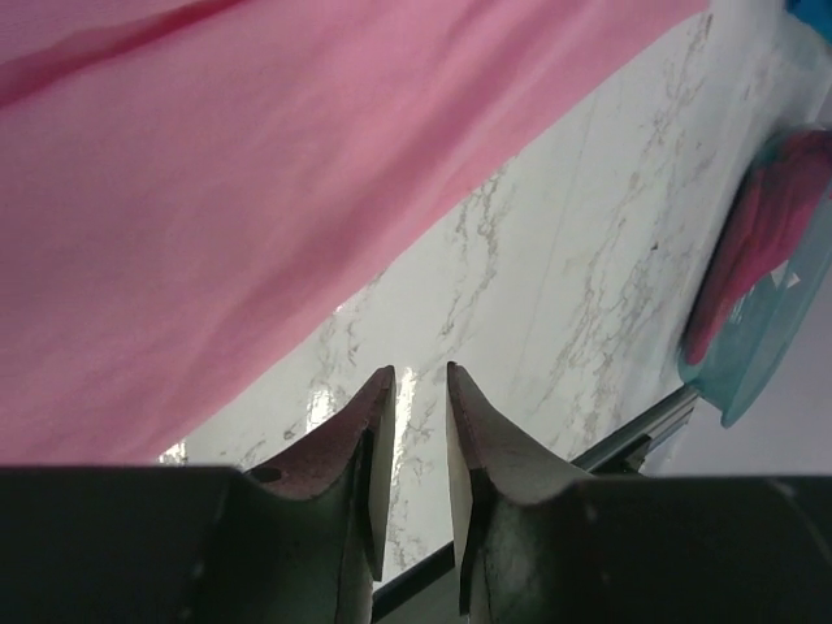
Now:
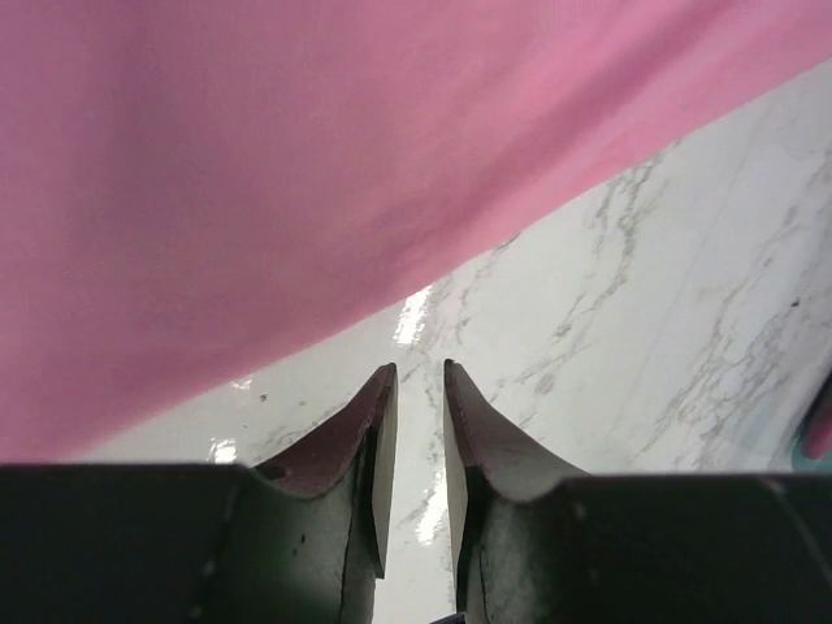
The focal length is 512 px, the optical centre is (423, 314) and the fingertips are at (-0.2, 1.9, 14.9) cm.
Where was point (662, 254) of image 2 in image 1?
[524, 243]
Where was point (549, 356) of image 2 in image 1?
[440, 352]
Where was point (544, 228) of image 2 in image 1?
[410, 254]
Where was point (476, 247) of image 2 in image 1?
[354, 286]
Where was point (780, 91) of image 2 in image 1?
[602, 88]
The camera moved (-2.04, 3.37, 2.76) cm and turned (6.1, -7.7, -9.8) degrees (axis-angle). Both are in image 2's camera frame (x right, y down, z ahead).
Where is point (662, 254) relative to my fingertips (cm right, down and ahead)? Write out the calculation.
Match in image 1: (524, 243)
Lens distortion: small
Without the rotation = (524, 243) rotated by (-6.1, 7.7, 9.8) degrees = (603, 321)
Parallax in y = 321 - 254 = 67 px
Pixels from centre = 321 - 314 = 7 px
Depth = (focal length · move down - pixels from centre · move ahead) / parallax = (512 · 3.37 - 7 · 2.76) / 67 = (1725.44 - 19.32) / 67 = 1706.12 / 67 = 25.5 cm
Right of the camera = (x - centre x) · depth / focal length = (662 - 423) · 25.5 / 512 = 11.9 cm
Down from the camera = (y - centre y) · depth / focal length = (254 - 314) · 25.5 / 512 = -3.0 cm
Offset = (right, down, depth) - fingertips = (11.9, -3.0, 25.5) - (-0.2, 1.9, 14.9) = (12.1, -4.9, 10.6) cm
Between the fingers? no
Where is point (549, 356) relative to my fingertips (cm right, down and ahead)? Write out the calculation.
Match in image 1: (440, 352)
Lens distortion: small
Without the rotation = (440, 352) rotated by (-6.1, 7.7, 9.8) degrees = (498, 417)
Parallax in y = 417 - 356 = 61 px
Pixels from centre = 417 - 314 = 103 px
Depth = (focal length · move down - pixels from centre · move ahead) / parallax = (512 · 3.37 - 103 · 2.76) / 61 = (1725.44 - 284.28) / 61 = 1441.16 / 61 = 23.6 cm
Right of the camera = (x - centre x) · depth / focal length = (549 - 423) · 23.6 / 512 = 5.8 cm
Down from the camera = (y - centre y) · depth / focal length = (356 - 314) · 23.6 / 512 = 1.9 cm
Offset = (right, down, depth) - fingertips = (5.8, 1.9, 23.6) - (-0.2, 1.9, 14.9) = (6.0, 0.0, 8.7) cm
Between the fingers? no
